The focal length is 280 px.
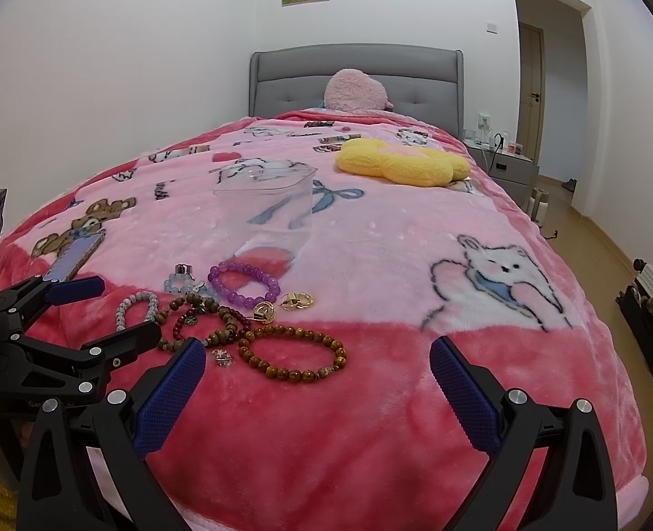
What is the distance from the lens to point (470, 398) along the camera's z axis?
2.89 inches

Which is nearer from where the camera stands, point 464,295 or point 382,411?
point 382,411

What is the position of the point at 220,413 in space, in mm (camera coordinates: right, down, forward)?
(-59, 85, 134)

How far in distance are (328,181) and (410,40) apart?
180.9 centimetres

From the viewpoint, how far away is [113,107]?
0.81 m

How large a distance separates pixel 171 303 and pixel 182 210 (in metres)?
0.25

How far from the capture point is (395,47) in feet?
4.72

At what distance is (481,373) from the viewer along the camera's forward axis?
0.08 metres

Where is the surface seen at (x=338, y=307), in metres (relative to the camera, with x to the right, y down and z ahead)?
(0.010, 0.033, 0.217)

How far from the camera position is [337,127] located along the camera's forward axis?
4.307 feet

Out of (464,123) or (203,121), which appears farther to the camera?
(464,123)

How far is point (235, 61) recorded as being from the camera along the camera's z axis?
60.10 inches

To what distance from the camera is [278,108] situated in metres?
1.78

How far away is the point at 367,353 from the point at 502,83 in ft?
7.30

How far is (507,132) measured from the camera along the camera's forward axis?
5.189 ft

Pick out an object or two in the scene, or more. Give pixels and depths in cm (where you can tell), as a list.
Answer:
- pink plush [355, 92]: 150.3 cm
- empty clear plastic box [269, 212]
- yellow cushion [403, 166]: 50.2 cm

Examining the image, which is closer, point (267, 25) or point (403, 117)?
point (403, 117)

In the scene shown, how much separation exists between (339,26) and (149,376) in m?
2.31
